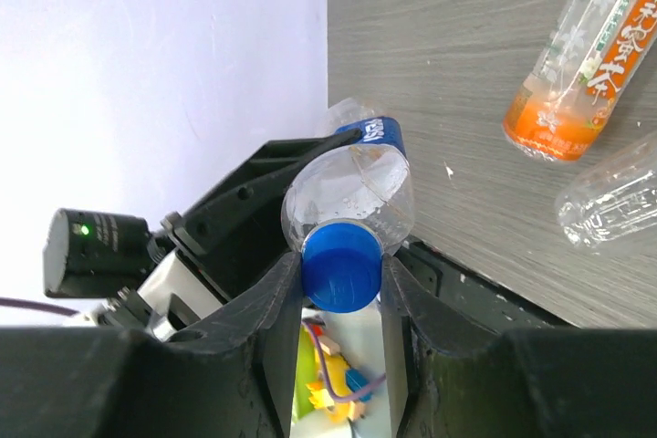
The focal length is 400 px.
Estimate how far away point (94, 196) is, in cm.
63.3
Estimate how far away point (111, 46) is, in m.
0.58
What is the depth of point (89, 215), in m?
0.27
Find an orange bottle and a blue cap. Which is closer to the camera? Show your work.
Orange bottle: pixel (607, 32), depth ≈ 22.9 cm
Blue cap: pixel (343, 250), depth ≈ 13.7 cm
Compare the depths: 13.7 < 22.9
Closer: blue cap
